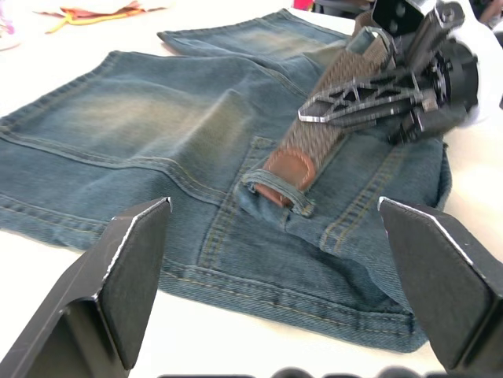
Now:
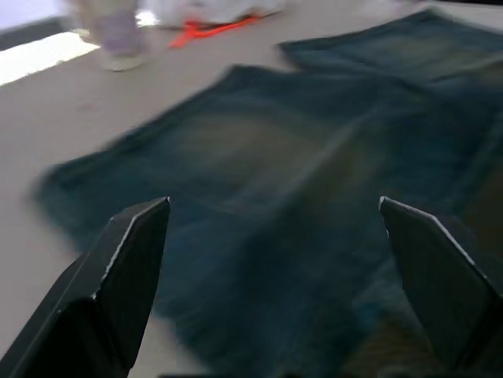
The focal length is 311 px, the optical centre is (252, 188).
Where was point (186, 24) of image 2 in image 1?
[62, 11]
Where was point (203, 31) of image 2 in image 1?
[82, 20]
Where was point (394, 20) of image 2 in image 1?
[259, 17]
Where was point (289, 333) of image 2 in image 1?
hidden
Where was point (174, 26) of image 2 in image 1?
[50, 13]
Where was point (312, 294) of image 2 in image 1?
hidden
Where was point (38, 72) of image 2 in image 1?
out of view
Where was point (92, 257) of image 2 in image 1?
on the gripper
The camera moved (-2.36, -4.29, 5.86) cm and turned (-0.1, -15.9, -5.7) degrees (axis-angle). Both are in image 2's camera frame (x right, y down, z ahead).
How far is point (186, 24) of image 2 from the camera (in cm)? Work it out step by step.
Match in image 1: (62, 11)
Lens distortion: small
Without the rotation = (62, 11) rotated by (0.1, 15.9, 5.7) degrees = (181, 17)
Shift in y = 17 − 24 = -7 px, too small to triangulate
Depth ≈ 50.1 cm
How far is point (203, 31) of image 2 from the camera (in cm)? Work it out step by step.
Match in image 1: (82, 20)
Lens distortion: small
Without the rotation = (82, 20) rotated by (0.1, 15.9, 5.7) degrees = (197, 25)
Shift in x = 197 − 203 = -6 px, too small to triangulate
Depth ≈ 48.9 cm
